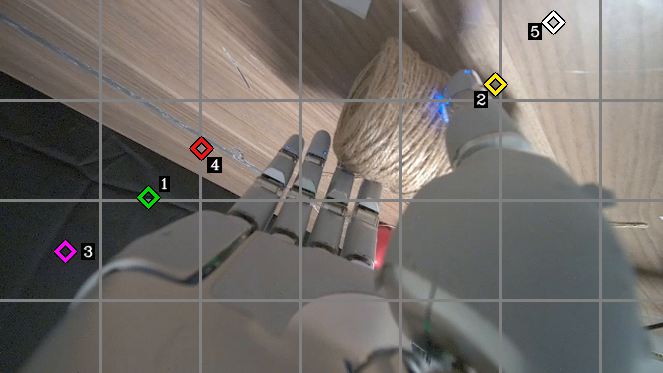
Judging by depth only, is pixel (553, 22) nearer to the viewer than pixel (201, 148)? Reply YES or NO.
YES
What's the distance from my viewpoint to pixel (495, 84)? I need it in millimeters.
138 millimeters
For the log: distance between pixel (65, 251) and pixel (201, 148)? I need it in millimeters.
337 millimeters
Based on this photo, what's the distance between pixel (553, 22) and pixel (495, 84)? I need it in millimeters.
35 millimeters
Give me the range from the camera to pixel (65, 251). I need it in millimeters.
443 millimeters
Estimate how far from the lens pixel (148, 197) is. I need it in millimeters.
520 millimeters
